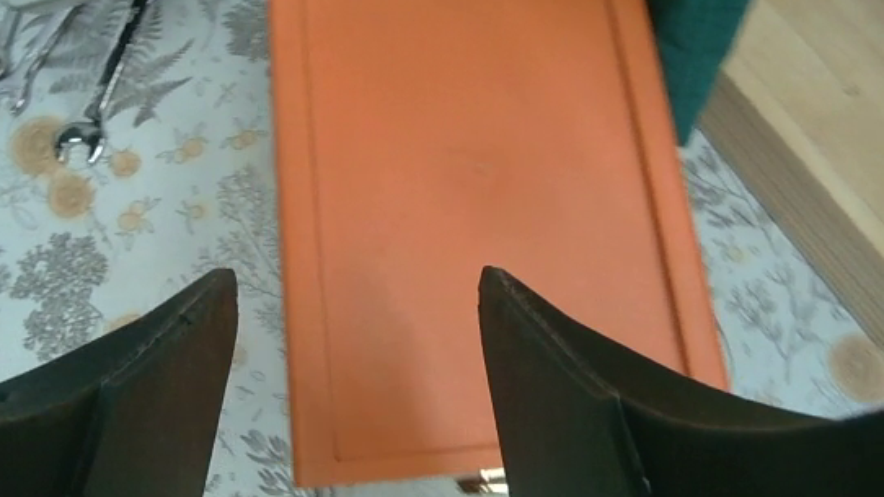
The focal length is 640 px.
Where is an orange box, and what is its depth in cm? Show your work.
Location: (472, 113)
Opposite edges: (280, 210), (682, 183)
Size in pixels = √((682 − 280)² + (210 − 183)²) = 403 px
Real size ≈ 15.9 cm
Distance from the camera = focal length × real size / size in pixels = 640 × 15.9 / 403 = 25.3 cm
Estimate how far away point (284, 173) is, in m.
0.25
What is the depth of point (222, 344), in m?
0.13
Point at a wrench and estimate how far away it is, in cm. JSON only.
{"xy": [85, 132], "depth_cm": 41.4}
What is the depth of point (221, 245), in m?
0.40
